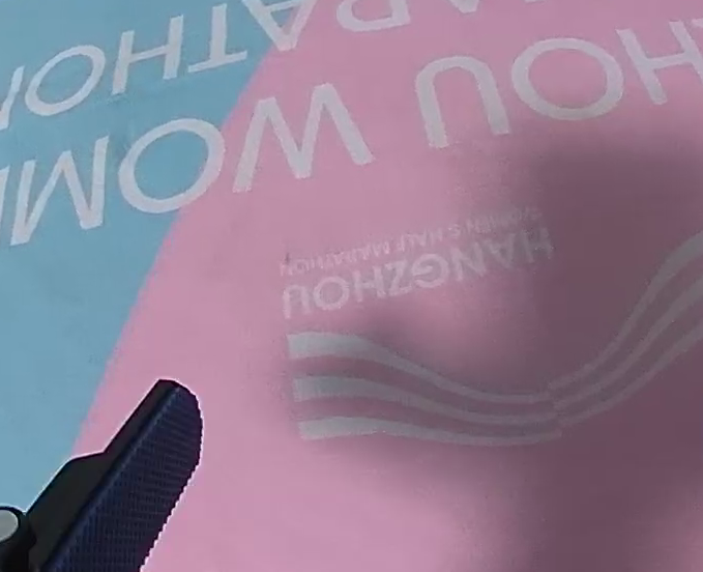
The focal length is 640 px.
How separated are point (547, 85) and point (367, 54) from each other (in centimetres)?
8.1

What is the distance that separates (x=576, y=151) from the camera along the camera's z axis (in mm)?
233

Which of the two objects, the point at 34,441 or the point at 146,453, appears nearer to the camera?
the point at 146,453

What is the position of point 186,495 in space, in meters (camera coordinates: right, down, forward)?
(-0.057, 0.071, 0.205)

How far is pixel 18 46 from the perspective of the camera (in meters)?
0.319

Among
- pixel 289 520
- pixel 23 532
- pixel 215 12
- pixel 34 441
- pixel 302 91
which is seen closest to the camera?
pixel 23 532

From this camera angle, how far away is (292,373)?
21.6cm

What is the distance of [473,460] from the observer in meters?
0.195

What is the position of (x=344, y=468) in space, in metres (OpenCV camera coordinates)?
(-0.004, 0.059, 0.201)

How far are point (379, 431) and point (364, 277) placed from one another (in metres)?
0.055

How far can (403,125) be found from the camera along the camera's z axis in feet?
0.822

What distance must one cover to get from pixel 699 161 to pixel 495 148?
0.083m

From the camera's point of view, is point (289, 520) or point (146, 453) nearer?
point (146, 453)

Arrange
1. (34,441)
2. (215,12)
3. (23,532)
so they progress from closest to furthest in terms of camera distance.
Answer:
(23,532)
(34,441)
(215,12)

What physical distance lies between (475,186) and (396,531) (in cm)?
12.7

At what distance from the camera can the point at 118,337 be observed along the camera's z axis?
0.233 m

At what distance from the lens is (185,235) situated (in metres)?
0.246

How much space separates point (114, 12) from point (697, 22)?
0.997 ft

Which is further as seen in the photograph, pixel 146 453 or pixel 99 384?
pixel 99 384

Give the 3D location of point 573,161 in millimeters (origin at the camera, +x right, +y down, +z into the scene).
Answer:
(85, -48, 231)

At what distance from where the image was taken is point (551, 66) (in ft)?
0.825

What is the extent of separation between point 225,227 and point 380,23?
0.120 m

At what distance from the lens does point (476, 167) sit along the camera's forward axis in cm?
23.7
